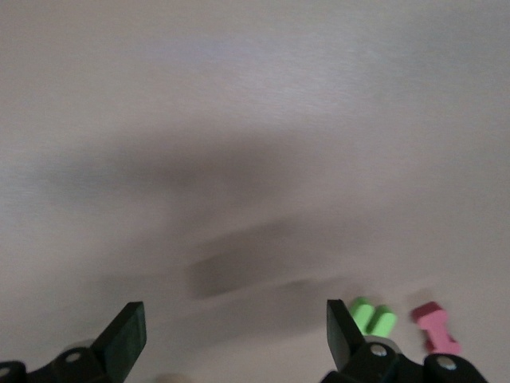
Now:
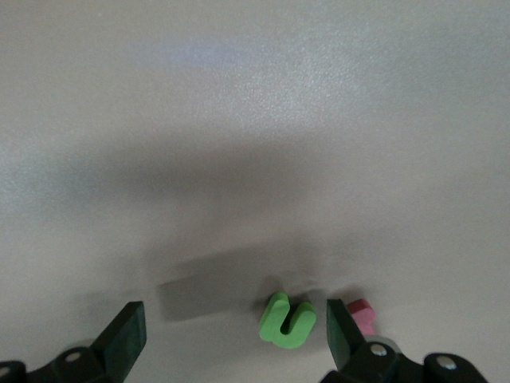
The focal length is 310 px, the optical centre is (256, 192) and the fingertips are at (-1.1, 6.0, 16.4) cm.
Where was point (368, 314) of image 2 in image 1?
[440, 317]
